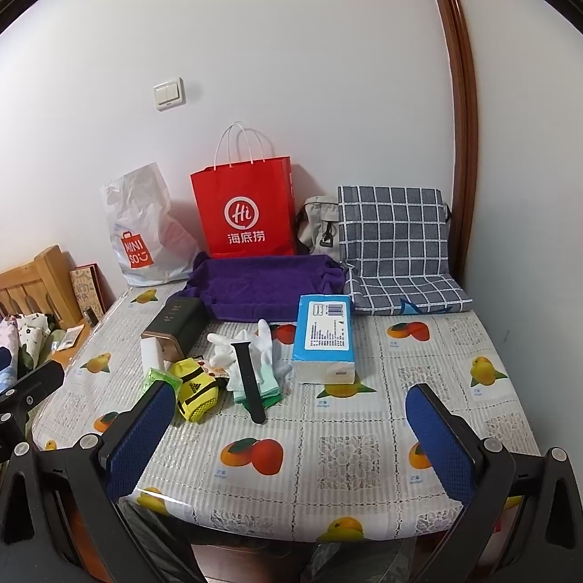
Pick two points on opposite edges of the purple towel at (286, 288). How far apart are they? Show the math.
True span ≈ 35.7 cm
Edges: (185, 287), (342, 289)
Span in pixels = √((342 - 185)² + (289 - 287)²) = 157 px
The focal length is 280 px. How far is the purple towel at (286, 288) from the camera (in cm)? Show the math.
Depth = focal length · true span / span in pixels = 280 · 35.7 / 157 = 63.7 cm
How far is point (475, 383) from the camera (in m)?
0.359
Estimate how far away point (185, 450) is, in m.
0.329
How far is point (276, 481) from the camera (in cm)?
29.0
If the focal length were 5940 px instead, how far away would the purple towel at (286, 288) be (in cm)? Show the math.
Depth = focal length · true span / span in pixels = 5940 · 35.7 / 157 = 1350.7 cm
